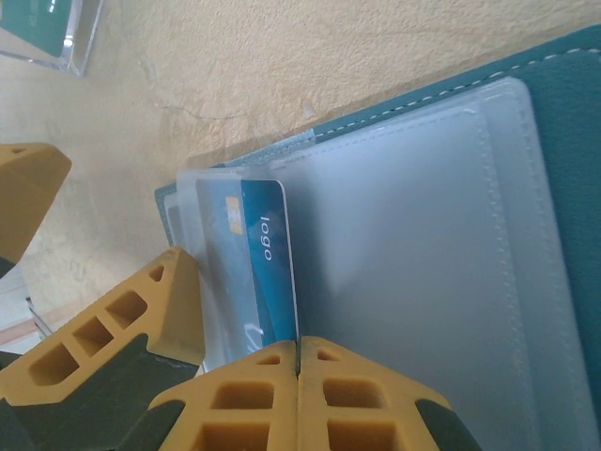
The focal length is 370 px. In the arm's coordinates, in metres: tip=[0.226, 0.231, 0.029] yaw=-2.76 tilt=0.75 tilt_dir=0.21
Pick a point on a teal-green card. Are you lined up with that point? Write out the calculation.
Teal-green card: pixel (36, 21)
Spot straight below the gripper: (340, 327)
Gap right in the picture ≈ -0.154 m
Gap up in the picture ≈ 0.092 m
Picture right, in the arm's axes = (cos(yaw), sin(yaw)) = (cos(-2.76), sin(-2.76)) = (-0.928, -0.372)
Picture up, in the arm's axes = (-sin(yaw), cos(yaw)) = (0.372, -0.928)
Move = gap right × picture right + gap up × picture up = -0.154 × (-0.928, -0.372) + 0.092 × (0.372, -0.928) = (0.177, -0.028) m
Goal = tip + move = (0.226, 0.231) + (0.177, -0.028) = (0.403, 0.203) m
Length of the move = √(0.177² + (-0.028)²) = 0.179 m
Lined up (within 0.02 m)? 0.179 ≥ 0.02, so no
